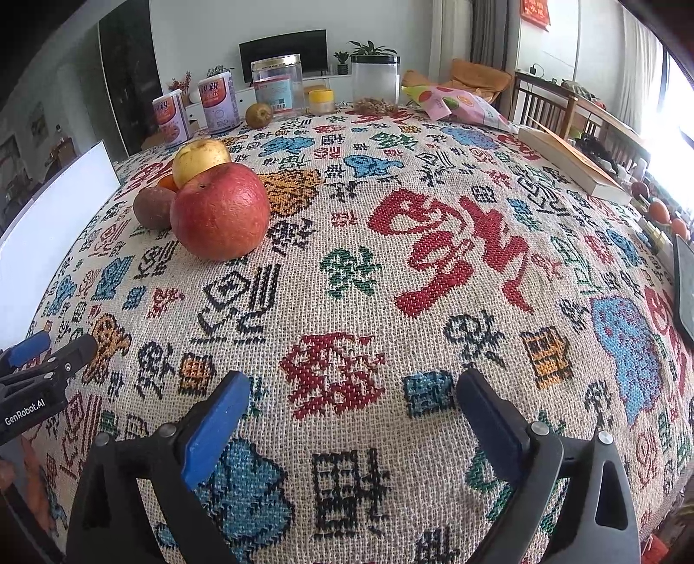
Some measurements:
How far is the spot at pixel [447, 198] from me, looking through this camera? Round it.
20 cm.

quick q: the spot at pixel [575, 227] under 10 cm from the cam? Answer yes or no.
No.

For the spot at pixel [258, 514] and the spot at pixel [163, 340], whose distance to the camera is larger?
The spot at pixel [163, 340].

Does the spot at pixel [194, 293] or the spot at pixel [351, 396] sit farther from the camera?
The spot at pixel [194, 293].

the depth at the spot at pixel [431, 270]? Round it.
15 cm.

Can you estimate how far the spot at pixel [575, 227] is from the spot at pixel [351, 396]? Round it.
26 cm.

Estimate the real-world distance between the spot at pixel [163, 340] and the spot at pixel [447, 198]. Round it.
23 cm.

